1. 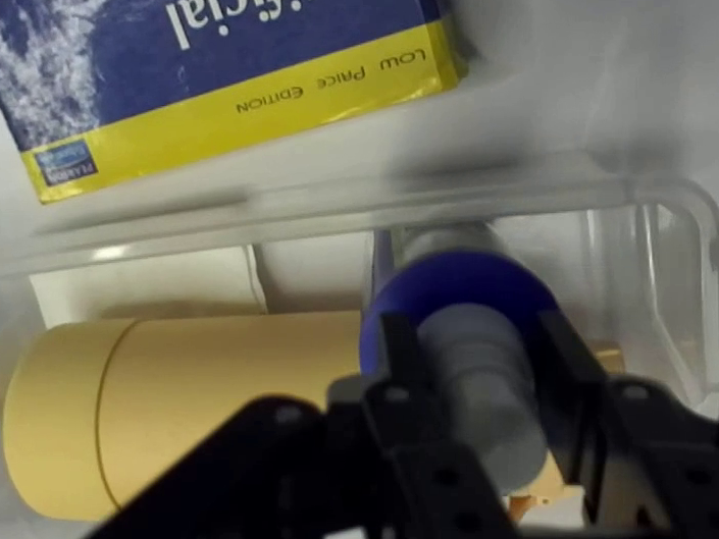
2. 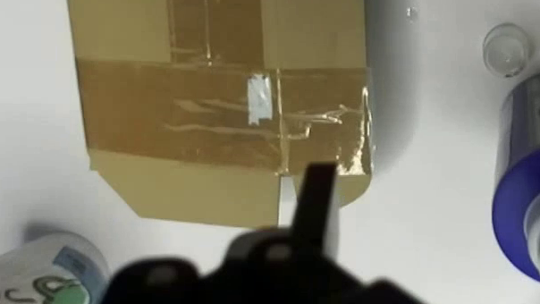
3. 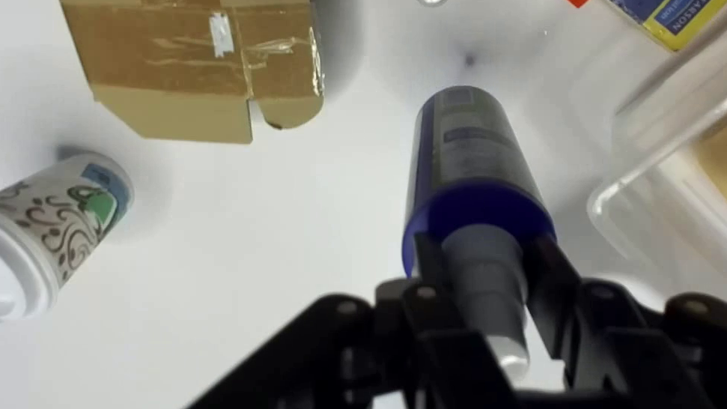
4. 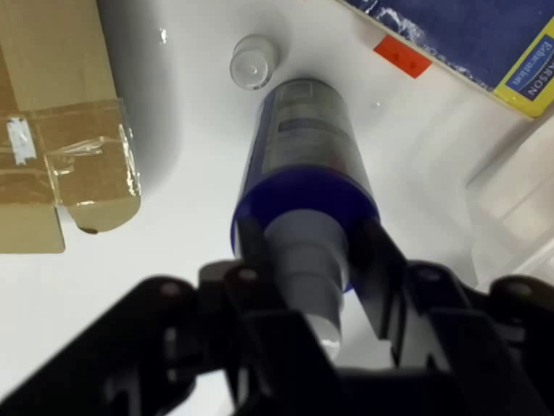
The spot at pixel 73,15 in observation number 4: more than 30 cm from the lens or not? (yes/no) no
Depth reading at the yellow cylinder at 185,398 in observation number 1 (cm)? 29.9 cm
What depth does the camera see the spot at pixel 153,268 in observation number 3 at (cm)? 49.8 cm
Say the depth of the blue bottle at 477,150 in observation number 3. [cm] 19.8 cm
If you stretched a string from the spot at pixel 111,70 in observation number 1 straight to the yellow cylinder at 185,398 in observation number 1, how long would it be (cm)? 13.3 cm
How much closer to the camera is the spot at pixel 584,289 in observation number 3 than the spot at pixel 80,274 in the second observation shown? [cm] 29.4 cm
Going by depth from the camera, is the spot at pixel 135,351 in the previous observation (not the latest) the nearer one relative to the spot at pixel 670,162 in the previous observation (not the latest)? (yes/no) no
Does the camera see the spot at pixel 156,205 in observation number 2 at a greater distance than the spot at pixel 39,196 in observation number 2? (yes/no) no
